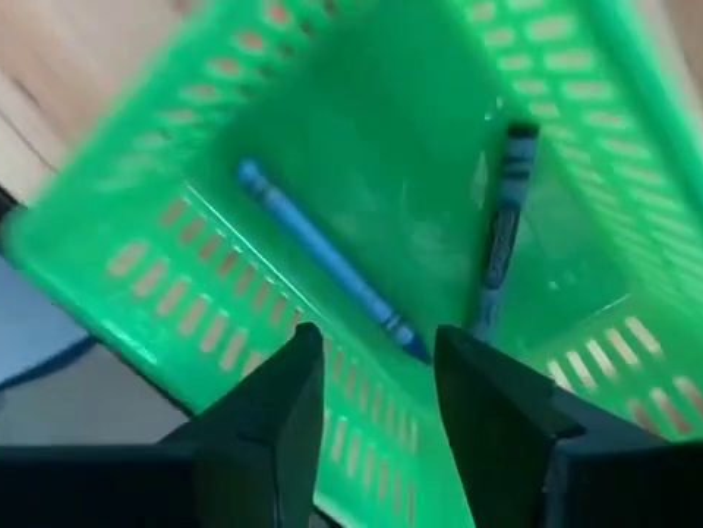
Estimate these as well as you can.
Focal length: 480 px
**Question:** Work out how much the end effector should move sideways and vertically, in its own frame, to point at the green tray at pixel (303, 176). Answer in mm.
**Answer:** left by 22 millimetres, then up by 30 millimetres

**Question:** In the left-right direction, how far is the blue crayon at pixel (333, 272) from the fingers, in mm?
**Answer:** left by 13 millimetres

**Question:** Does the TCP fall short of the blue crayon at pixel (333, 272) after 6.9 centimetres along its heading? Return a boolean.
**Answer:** false

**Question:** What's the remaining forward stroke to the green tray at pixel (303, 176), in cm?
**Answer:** 4.7 centimetres

